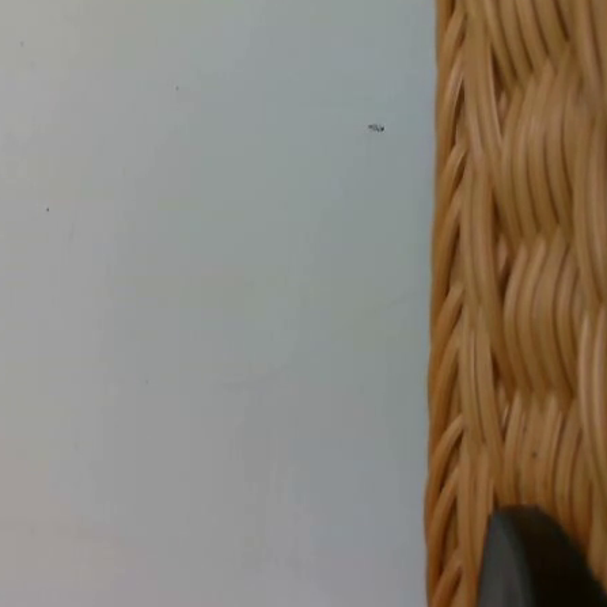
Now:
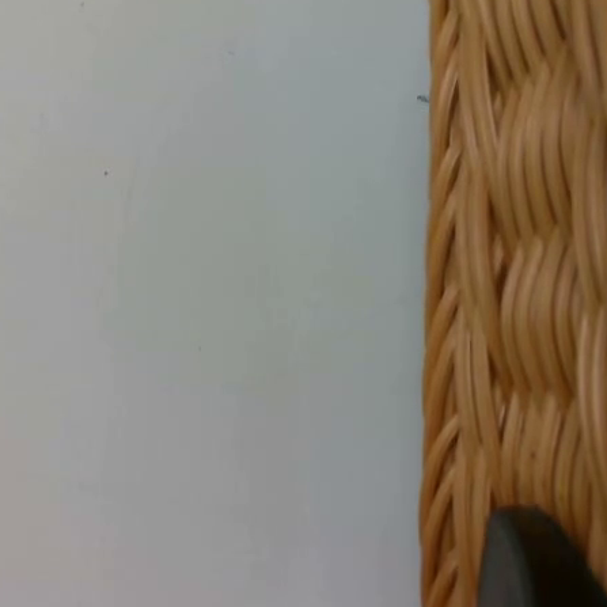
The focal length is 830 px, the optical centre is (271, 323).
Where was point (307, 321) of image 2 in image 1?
[260, 353]
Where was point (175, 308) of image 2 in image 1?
[122, 344]
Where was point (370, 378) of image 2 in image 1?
[325, 409]
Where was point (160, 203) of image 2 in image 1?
[106, 239]
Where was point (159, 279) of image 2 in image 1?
[105, 315]
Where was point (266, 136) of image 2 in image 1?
[215, 169]
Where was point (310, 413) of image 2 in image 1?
[263, 446]
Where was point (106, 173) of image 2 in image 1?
[49, 210]
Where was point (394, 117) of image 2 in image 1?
[346, 147]
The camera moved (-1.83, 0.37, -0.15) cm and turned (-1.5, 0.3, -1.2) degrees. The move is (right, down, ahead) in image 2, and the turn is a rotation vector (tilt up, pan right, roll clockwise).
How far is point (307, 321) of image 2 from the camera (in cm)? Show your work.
In image 1: (260, 353)
Lens distortion: small
With the camera's turn undone = (260, 353) rotated by (1.5, -0.3, 1.2) degrees = (255, 331)
Parallax in x = 255 - 307 = -52 px
Pixels from centre = 255 - 271 = -16 px
Depth = (focal length * move right - pixels from centre * move ahead) / parallax = (830 * (-1.83) - (-16) * (-0.15)) / (-52) = (-1518.9 - 2.4) / (-52) = -1521.3 / (-52) = 29.3 cm
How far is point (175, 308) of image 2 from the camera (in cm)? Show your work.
In image 1: (122, 344)
Lens distortion: small
With the camera's turn undone = (122, 344) rotated by (1.5, -0.3, 1.2) degrees = (117, 319)
Parallax in x = 117 - 175 = -58 px
Pixels from centre = 117 - 271 = -154 px
Depth = (focal length * move right - pixels from centre * move ahead) / parallax = (830 * (-1.83) - (-154) * (-0.15)) / (-58) = (-1518.9 - 23.1) / (-58) = -1542 / (-58) = 26.6 cm
